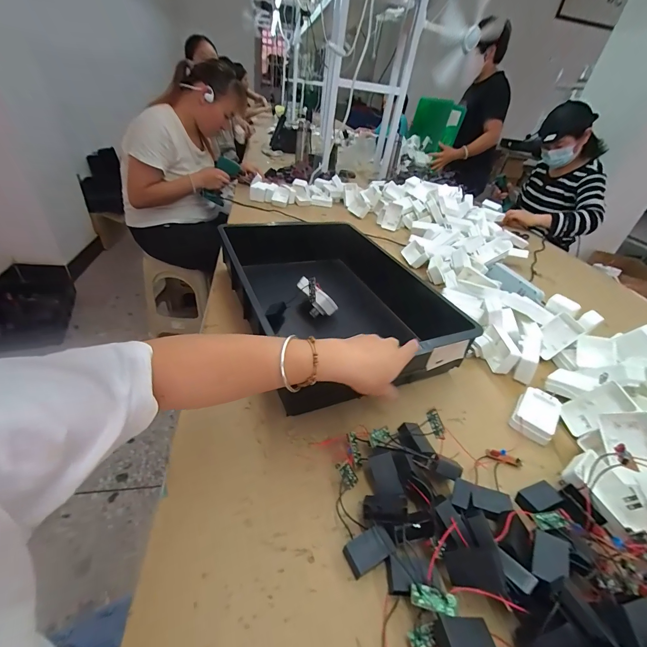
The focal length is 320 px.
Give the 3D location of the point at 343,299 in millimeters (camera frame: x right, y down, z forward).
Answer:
(54, -65, 861)

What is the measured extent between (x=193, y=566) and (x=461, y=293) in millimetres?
671

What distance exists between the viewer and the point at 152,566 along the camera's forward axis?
29.9 cm

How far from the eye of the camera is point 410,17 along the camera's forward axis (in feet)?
5.093

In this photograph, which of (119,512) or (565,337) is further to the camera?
(119,512)

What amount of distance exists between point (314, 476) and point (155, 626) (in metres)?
0.191

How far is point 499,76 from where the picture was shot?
2043 millimetres

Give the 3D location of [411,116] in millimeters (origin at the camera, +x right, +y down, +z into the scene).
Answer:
(658, -1553, 2378)

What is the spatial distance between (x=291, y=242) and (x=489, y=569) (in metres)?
0.711

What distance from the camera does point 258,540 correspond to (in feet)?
1.077

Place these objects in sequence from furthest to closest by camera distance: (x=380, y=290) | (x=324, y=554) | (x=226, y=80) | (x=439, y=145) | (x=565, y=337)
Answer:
1. (x=439, y=145)
2. (x=226, y=80)
3. (x=380, y=290)
4. (x=565, y=337)
5. (x=324, y=554)

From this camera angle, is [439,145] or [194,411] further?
[439,145]

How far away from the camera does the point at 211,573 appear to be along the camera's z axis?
11.90 inches

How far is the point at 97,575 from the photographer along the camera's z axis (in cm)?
91.2

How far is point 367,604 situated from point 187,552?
18.0 cm

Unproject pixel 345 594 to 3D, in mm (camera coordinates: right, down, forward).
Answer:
(21, 257, 301)

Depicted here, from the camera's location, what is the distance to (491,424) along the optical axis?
488mm

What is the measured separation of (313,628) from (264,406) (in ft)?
0.802

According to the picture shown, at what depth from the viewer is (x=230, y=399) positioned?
0.333 metres

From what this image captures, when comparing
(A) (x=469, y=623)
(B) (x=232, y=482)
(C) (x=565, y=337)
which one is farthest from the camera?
(C) (x=565, y=337)

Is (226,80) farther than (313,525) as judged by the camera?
Yes

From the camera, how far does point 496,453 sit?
17.25 inches

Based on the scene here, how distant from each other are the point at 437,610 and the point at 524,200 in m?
1.927
